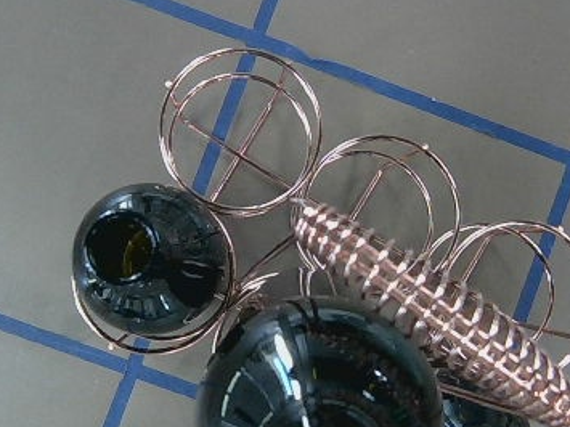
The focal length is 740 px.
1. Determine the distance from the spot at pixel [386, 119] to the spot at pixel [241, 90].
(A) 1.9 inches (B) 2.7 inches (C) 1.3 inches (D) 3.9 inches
(D) 3.9 inches
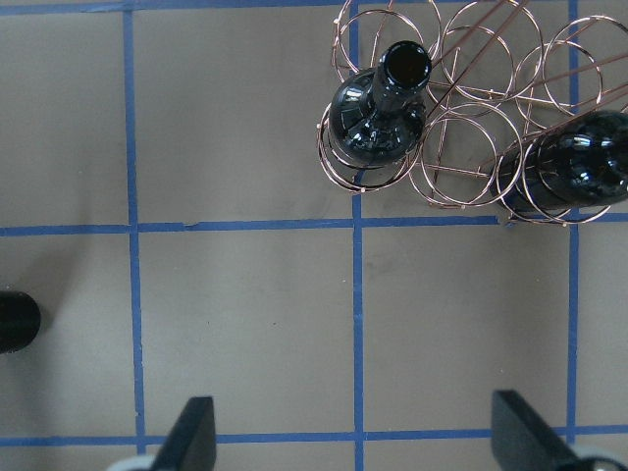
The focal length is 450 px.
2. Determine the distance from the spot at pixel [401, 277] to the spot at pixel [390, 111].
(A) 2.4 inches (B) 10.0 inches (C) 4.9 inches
(B) 10.0 inches
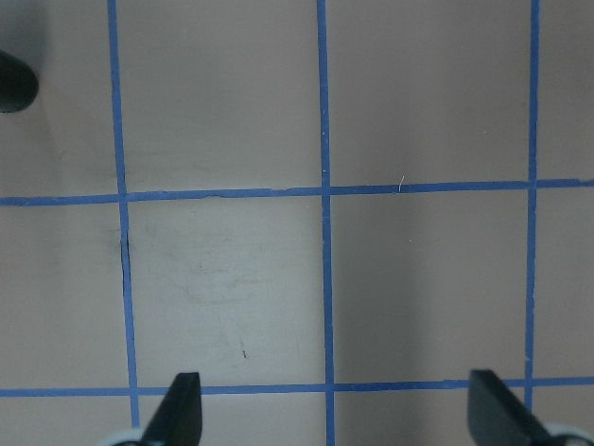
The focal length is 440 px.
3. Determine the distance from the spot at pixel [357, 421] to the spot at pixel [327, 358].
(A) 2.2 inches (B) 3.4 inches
(B) 3.4 inches
